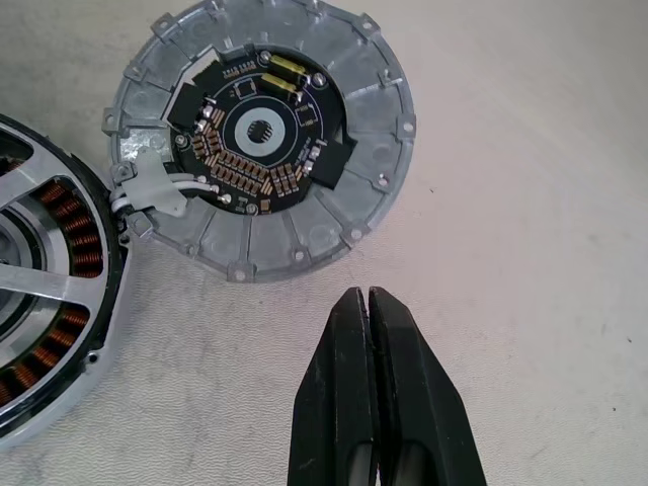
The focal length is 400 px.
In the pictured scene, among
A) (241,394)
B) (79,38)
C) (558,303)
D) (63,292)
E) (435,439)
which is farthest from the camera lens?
(558,303)

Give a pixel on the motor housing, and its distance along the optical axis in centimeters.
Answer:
(61, 228), 11.5 centimeters

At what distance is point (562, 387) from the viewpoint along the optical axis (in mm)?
195

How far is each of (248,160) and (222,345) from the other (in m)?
0.066

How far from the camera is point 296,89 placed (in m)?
0.120

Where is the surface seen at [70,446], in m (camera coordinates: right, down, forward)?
(-0.073, 0.060, 0.114)

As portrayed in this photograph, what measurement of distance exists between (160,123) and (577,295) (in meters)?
0.234

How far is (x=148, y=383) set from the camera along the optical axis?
0.127m

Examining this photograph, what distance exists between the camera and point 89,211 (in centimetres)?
11.4

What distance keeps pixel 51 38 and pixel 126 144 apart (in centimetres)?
8.6

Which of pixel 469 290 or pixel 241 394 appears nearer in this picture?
pixel 241 394

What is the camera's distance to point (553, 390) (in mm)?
192

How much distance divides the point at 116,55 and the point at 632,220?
0.339 metres

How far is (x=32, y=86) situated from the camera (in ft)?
0.490

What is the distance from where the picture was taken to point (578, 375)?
202 millimetres

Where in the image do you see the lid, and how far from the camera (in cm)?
(305, 142), 11.8 cm

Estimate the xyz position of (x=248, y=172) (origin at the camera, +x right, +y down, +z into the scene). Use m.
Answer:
(-0.021, -0.020, 0.116)

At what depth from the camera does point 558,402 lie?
19.0cm

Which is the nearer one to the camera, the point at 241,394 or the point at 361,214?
the point at 361,214
